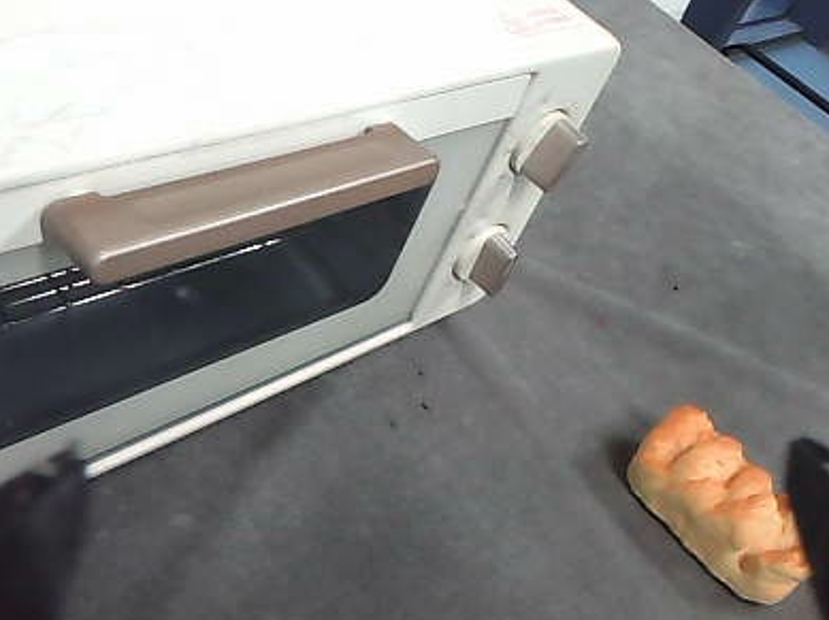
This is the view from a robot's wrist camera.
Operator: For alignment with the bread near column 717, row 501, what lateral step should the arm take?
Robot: From here, 5.5 in right.
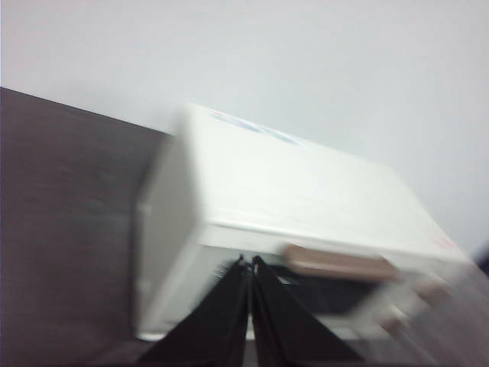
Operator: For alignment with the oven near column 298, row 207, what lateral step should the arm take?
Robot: From here, 1.8 in right.
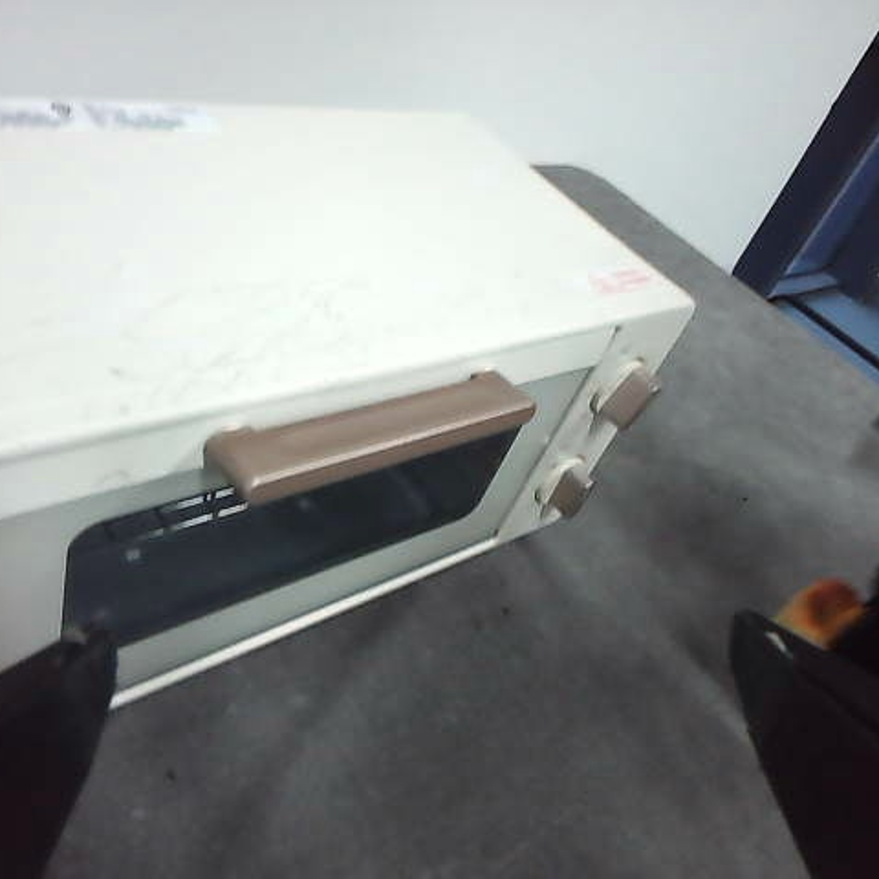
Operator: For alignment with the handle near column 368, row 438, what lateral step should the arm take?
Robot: From here, 0.8 in left.
